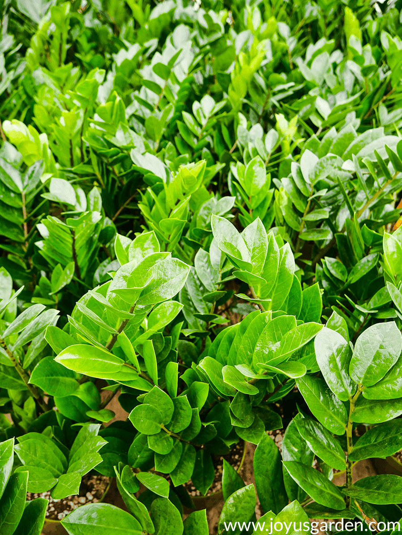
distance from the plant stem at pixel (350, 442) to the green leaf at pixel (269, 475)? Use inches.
The actual distance between the plant stem at pixel (350, 442) and the green leaf at pixel (269, 475) is close to 3.6 inches.
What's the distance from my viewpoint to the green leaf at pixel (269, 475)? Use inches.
Along the camera's viewing axis, the green leaf at pixel (269, 475) is 20.3 inches out.
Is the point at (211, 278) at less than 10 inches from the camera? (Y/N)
N.
